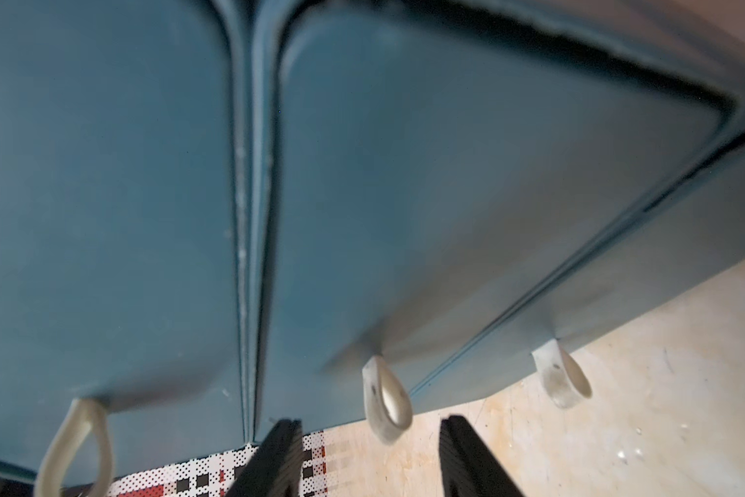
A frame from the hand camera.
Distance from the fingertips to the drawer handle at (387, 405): 1.2 centimeters.
